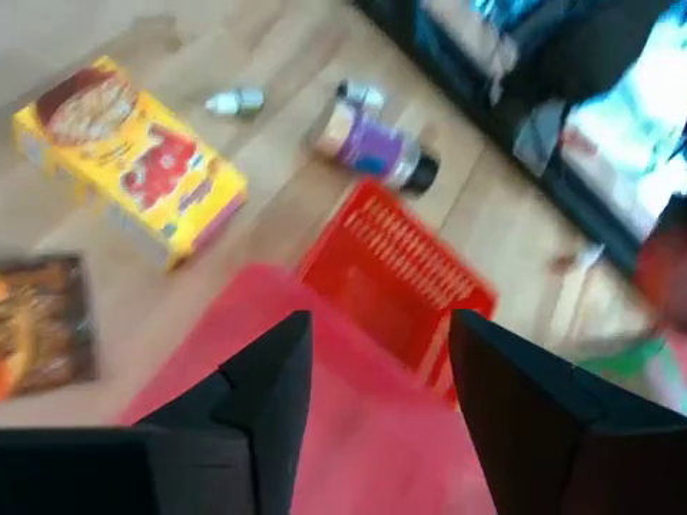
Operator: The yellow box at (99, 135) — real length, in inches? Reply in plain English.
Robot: End to end, the yellow box at (99, 135) spans about 4.8 in.
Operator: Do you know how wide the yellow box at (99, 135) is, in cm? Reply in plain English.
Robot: Width-wise, the yellow box at (99, 135) comes in at 7.6 cm.
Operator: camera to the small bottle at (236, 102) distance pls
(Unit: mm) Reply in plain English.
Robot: The small bottle at (236, 102) appears at a camera distance of 369 mm.
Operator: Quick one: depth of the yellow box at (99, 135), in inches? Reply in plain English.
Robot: The camera is separated from the yellow box at (99, 135) by 11.0 in.
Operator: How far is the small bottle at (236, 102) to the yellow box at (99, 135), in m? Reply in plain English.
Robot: The direct distance between the small bottle at (236, 102) and the yellow box at (99, 135) works out to 0.120 m.
